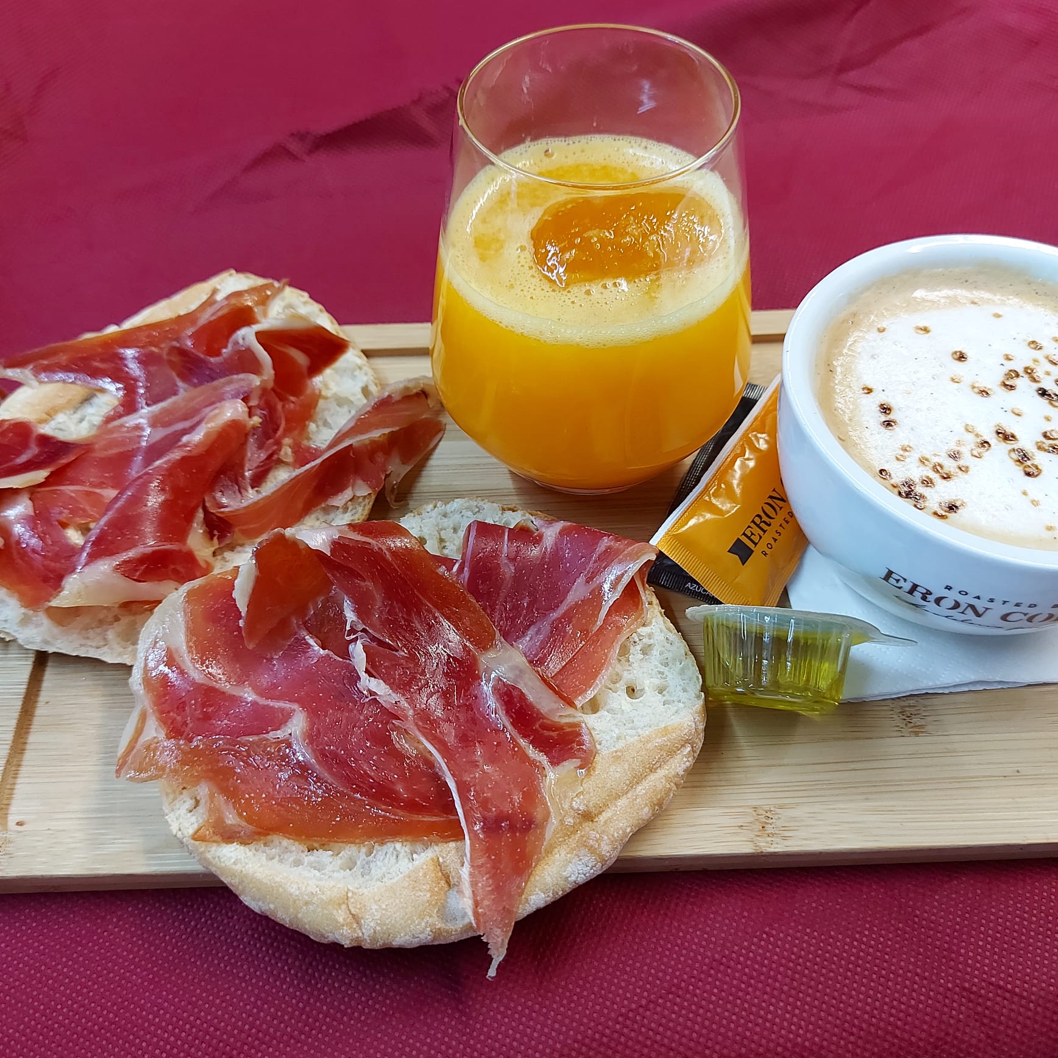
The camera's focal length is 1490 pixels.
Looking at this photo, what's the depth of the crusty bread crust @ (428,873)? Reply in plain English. About 0.345 m from the camera.
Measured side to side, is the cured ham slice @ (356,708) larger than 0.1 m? No.
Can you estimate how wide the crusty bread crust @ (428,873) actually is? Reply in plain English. Looks like 0.117 m.
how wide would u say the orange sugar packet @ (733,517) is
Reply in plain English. 0.035 m, roughly.
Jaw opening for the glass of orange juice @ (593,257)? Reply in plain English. Something like 0.079 m.
